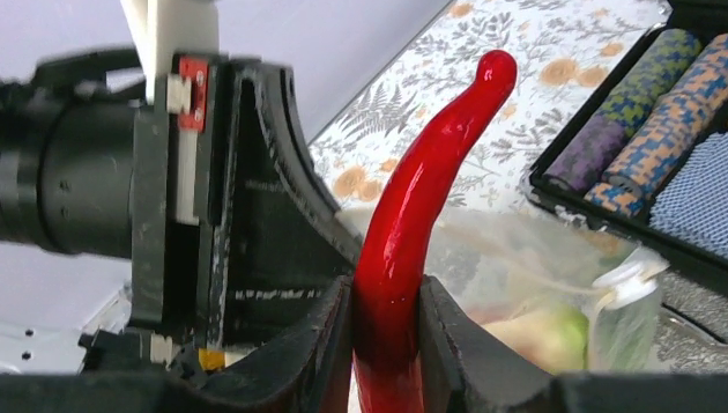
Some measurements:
If I'm looking through this camera, how far away is the surface at [332, 156]? No need to be exact.
Answer:
66 cm.
how much farther is the surface at [574, 197] compared to the red chili at [424, 186]
No need to be exact.
Answer:
26 cm.
need distance the surface at [535, 376] to the red chili at [424, 186]
No need to be exact.
Answer:
6 cm.
Which is closest to the camera between the surface at [116, 149] and the surface at [535, 376]?
Answer:
The surface at [535, 376].
How far is the surface at [671, 353] from where the picture was taken? No need to be exact.
Answer:
32 cm.
What's the distance to the surface at [423, 54] from the camera position? No need to be exact.
Answer:
68 cm.
Quick sanity check: the surface at [208, 117] more than 8.9 cm out from the camera? True or false?
Answer:
True.
